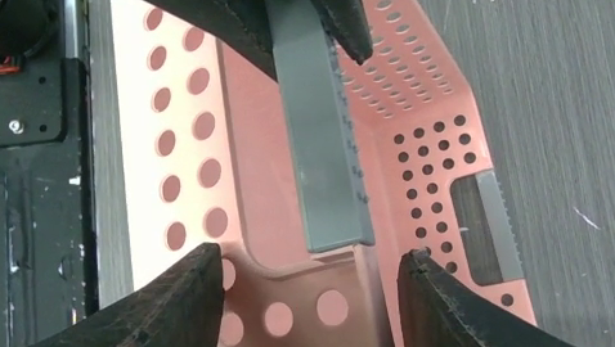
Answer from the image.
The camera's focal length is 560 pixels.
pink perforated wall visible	Yep
